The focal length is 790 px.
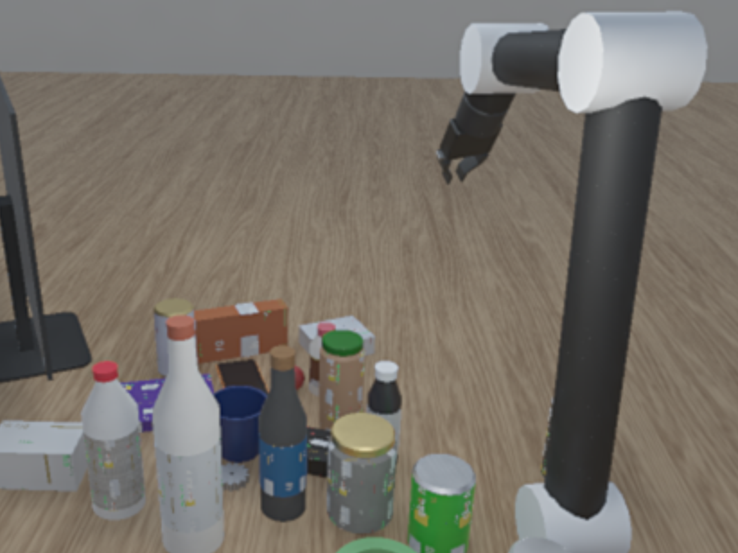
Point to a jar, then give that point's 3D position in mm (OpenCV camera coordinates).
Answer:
[361,473], at (-9, 235, 949)

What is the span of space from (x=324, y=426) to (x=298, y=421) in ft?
0.75

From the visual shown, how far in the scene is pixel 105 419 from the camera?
3.050 feet

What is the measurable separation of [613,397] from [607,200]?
0.20 m

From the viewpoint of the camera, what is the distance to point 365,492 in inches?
37.85

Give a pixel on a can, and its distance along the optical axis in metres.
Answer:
(440, 507), 0.919 metres

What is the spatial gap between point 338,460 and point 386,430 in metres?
0.07

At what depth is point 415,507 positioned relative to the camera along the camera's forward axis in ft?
3.09

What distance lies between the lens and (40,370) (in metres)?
1.29

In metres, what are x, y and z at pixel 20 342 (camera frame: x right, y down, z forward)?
(-0.608, 0.115, 1.332)

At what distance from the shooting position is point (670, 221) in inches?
83.73

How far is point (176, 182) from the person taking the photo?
230.9 centimetres

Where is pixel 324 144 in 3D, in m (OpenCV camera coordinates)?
(-0.158, -0.460, 2.760)

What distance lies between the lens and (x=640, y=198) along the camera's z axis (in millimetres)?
754

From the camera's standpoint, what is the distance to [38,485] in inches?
40.32

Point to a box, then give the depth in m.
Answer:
[241, 331], 1.360 m
